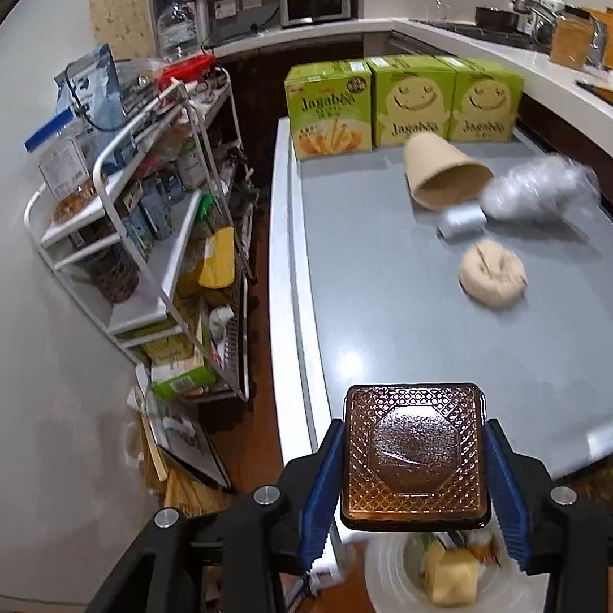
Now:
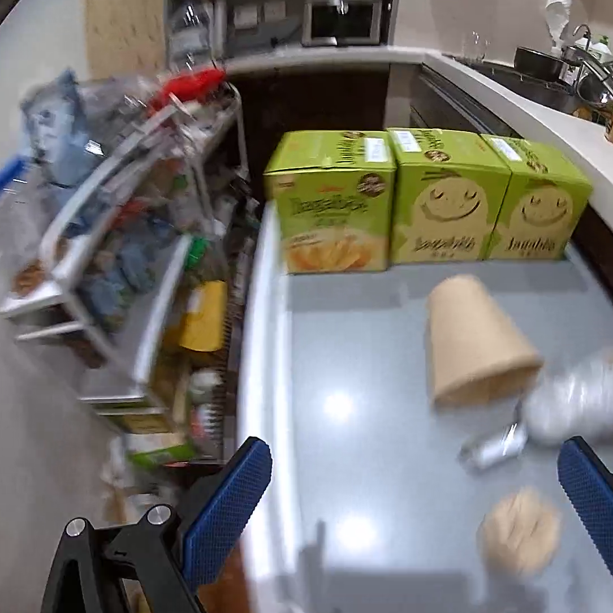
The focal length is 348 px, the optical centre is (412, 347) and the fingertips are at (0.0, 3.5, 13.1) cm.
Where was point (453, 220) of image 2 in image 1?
[418, 109]
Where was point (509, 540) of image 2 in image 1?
[480, 273]
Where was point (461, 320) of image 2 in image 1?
[424, 150]
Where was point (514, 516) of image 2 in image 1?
[480, 256]
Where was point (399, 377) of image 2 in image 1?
[388, 203]
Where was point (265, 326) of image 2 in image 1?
[284, 195]
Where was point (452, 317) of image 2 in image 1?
[418, 150]
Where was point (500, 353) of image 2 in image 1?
[454, 159]
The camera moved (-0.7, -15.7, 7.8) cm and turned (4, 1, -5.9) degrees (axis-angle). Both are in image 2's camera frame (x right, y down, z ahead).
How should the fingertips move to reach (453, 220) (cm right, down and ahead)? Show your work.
In image 1: (418, 109)
Lens distortion: too large to triangulate
Depth by eye ≈ 31.5 cm
Right of the camera ≈ 3.9 cm
Down from the camera ≈ -12.2 cm
Offset = (right, down, depth) − fingertips = (3.9, -12.2, 31.5) − (0.0, 3.5, 13.1) = (3.9, -15.7, 18.4) cm
Would closing now pinch that exact spot? no
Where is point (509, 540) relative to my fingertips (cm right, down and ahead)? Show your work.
In image 1: (480, 273)
Lens distortion: too large to triangulate
Depth by eye ≈ 19.2 cm
Right of the camera ≈ 6.2 cm
Down from the camera ≈ 12.4 cm
Offset = (right, down, depth) − fingertips = (6.2, 12.4, 19.2) − (0.0, 3.5, 13.1) = (6.2, 8.9, 6.1) cm
Would closing now pinch that exact spot? no
